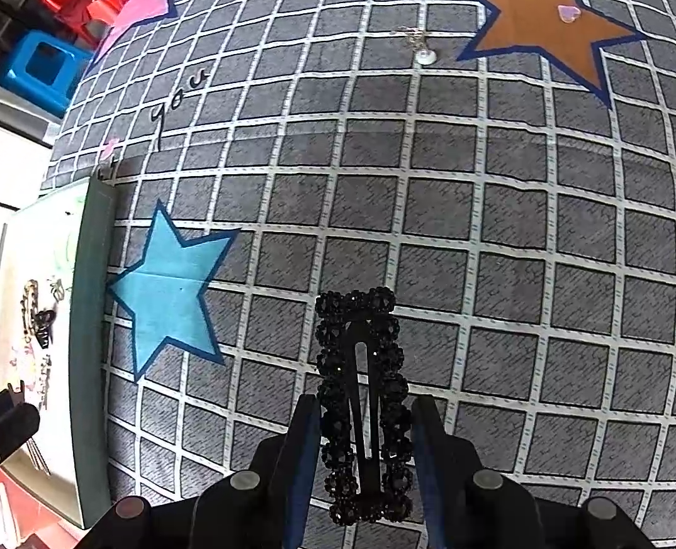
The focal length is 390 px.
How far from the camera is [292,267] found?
22.6 cm

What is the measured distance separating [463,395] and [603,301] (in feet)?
0.299

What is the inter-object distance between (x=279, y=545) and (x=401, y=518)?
63 mm

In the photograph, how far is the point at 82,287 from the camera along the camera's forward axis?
0.837 ft

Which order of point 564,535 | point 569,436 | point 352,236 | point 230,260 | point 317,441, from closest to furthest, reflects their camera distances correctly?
point 564,535 < point 317,441 < point 569,436 < point 352,236 < point 230,260

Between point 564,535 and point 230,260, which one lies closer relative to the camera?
point 564,535

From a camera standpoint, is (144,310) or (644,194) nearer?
(644,194)

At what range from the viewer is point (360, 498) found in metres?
0.107

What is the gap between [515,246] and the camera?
189 mm

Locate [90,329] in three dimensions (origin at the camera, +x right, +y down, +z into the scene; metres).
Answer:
(-0.197, 0.038, 0.260)

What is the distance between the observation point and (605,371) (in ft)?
0.529

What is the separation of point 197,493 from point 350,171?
0.233 metres

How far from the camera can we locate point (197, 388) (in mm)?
234

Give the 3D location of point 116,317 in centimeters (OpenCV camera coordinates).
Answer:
(-17.7, 3.0, 27.0)

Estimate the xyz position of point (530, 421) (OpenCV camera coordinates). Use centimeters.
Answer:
(9.7, 7.3, 16.8)

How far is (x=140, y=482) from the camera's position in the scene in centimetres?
23.9

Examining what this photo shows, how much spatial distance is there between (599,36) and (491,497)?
0.968ft

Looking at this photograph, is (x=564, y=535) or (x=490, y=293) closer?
(x=564, y=535)

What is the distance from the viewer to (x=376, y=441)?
11.2cm

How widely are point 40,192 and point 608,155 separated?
544 millimetres

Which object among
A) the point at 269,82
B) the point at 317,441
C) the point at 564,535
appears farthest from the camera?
the point at 269,82

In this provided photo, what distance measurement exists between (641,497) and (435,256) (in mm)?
185

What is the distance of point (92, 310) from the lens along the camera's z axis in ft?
0.863
